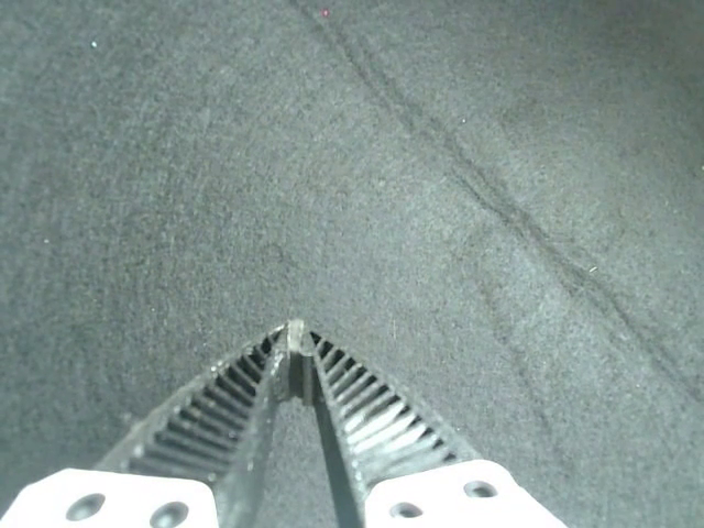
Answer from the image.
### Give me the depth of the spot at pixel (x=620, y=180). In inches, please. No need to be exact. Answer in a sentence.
The estimated depth of the spot at pixel (x=620, y=180) from the camera is 8in.

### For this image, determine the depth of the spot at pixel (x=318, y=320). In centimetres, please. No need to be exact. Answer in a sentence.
The distance between the lens and the spot at pixel (x=318, y=320) is 15cm.

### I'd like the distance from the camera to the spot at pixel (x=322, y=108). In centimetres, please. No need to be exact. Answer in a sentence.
The depth of the spot at pixel (x=322, y=108) is 18cm.

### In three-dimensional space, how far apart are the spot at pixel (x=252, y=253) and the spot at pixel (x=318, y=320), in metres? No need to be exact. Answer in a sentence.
The spot at pixel (x=252, y=253) and the spot at pixel (x=318, y=320) sit about 0.03m from each other.

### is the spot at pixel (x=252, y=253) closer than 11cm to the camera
No

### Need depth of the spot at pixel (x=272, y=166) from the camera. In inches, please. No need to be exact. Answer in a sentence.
The spot at pixel (x=272, y=166) appears at a camera distance of 7in.

